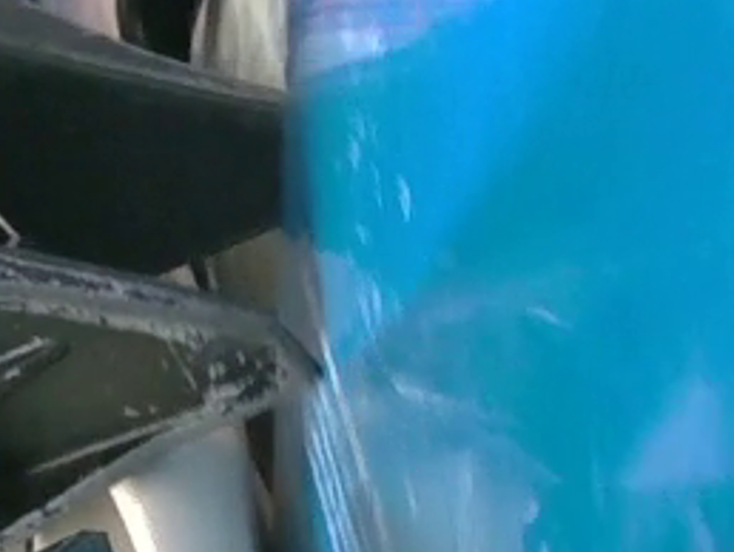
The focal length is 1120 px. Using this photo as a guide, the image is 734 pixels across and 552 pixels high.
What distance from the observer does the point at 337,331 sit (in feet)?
0.57

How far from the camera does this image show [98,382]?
0.17 m

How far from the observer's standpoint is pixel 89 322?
159mm

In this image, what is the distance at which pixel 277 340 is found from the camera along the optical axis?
15.9 centimetres

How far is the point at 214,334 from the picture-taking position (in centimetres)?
15.6

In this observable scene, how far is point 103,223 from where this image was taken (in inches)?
8.48

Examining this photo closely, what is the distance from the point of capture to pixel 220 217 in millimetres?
208

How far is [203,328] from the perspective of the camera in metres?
0.16

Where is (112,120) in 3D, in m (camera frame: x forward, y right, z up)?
(0.200, -0.043, 0.026)

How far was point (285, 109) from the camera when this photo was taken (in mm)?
191
